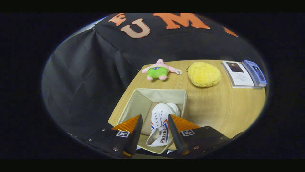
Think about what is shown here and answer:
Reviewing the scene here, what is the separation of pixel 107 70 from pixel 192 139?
1.118 metres

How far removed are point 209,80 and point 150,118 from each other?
34.0 cm

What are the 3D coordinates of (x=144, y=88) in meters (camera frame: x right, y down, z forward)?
(-0.077, -0.010, 0.576)

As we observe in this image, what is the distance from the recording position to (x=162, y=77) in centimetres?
44.6

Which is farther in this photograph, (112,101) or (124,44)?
(112,101)

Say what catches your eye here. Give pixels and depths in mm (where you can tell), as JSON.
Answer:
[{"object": "beige fabric storage box", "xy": [143, 100], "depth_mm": 344}, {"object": "white canvas shoe", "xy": [160, 124]}, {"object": "yellow fluffy cushion", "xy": [204, 74], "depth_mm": 284}]

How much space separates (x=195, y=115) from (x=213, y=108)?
92 millimetres

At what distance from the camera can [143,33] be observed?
52.0 cm

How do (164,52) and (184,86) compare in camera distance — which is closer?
(184,86)

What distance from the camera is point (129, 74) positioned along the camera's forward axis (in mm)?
1133

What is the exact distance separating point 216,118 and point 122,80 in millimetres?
1221

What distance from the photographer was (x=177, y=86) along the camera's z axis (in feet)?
1.411

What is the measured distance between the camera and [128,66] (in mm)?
1056

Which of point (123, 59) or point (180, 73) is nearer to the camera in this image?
point (180, 73)

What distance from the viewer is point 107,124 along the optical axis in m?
0.898

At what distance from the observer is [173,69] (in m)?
0.496

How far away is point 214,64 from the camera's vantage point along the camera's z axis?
0.396 m

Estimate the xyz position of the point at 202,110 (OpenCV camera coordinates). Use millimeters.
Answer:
(207, 107, 286)
